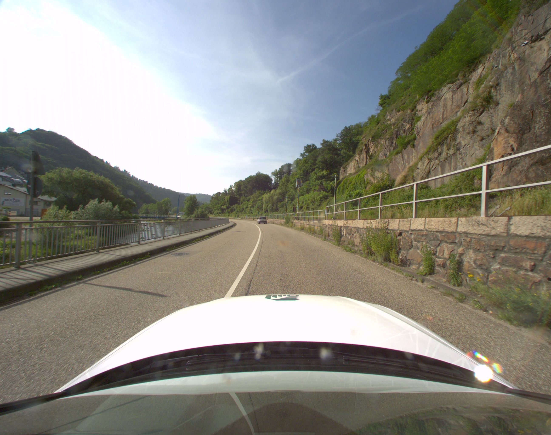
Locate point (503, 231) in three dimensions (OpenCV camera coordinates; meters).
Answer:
(3.77, 0.26, 3.47)

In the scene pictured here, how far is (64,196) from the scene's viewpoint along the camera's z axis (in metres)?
55.2

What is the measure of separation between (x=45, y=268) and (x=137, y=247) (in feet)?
12.8

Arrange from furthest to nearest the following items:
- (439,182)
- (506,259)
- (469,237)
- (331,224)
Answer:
(439,182) → (331,224) → (469,237) → (506,259)

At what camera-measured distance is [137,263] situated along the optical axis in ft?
23.8

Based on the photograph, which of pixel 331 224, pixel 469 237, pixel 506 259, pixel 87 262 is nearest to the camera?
pixel 506 259

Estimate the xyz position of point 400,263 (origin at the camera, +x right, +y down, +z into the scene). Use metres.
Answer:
(3.49, 1.34, 5.94)

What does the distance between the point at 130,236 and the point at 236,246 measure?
4899 mm

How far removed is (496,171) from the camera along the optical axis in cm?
1272

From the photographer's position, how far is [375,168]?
36398mm

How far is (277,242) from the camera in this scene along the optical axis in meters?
12.5

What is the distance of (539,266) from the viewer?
2.99 m

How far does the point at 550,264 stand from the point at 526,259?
0.27m

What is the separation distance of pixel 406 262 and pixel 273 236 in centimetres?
1141

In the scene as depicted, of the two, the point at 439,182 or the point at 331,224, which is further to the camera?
the point at 439,182

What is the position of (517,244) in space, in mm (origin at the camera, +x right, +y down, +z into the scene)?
(3738, 432, 3235)

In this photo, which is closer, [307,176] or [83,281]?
[83,281]

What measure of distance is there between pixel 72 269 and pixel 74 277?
18.0 inches

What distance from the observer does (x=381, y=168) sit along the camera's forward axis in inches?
1364

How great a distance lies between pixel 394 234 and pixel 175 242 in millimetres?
10786

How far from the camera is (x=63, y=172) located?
53.8 metres

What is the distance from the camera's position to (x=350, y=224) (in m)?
10.7

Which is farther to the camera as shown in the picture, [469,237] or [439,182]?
[439,182]
